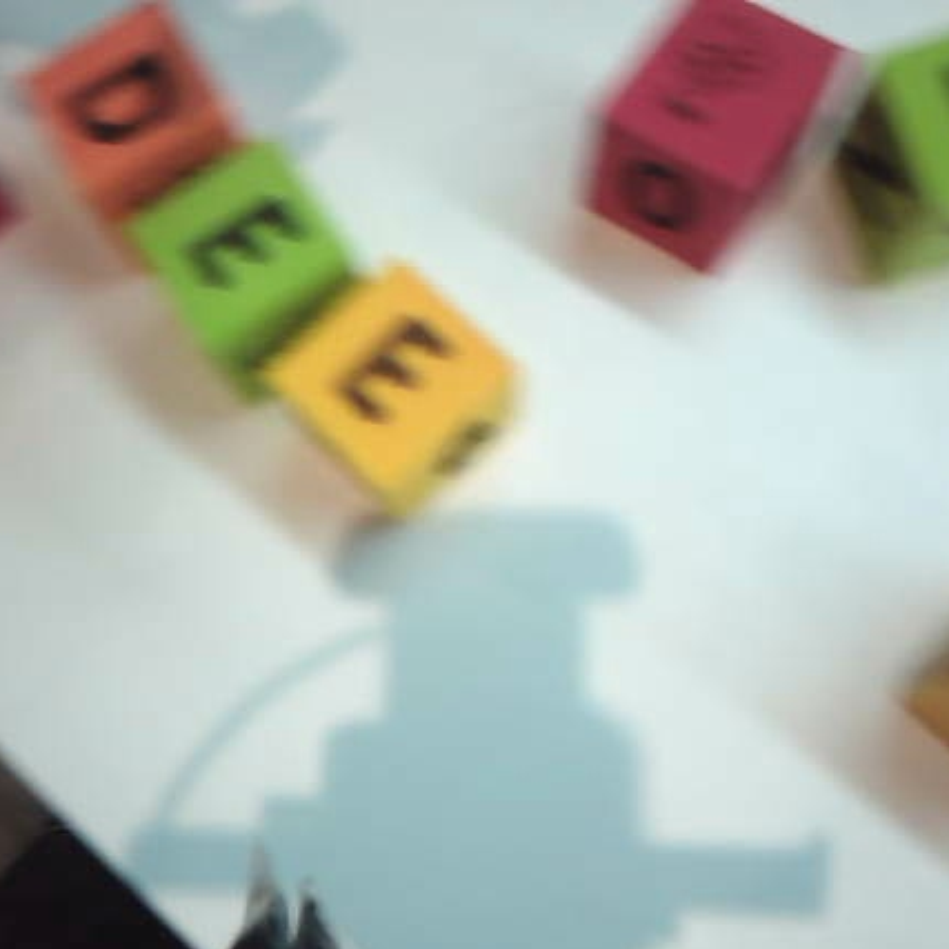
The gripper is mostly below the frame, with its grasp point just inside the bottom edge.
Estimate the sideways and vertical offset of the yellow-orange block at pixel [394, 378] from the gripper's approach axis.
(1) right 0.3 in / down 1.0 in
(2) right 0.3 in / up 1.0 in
1
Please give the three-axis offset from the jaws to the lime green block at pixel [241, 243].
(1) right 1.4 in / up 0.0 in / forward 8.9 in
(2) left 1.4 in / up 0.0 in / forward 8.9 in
2
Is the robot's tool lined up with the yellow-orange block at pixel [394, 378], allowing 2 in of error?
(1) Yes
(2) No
1
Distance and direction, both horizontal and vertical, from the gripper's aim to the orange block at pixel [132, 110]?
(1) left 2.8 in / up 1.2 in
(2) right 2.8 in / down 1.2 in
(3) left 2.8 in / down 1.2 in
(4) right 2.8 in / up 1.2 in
1
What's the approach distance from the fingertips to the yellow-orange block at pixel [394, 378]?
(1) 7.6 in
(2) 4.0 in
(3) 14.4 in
1
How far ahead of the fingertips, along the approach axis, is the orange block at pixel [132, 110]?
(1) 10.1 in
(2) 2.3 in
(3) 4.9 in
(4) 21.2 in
1
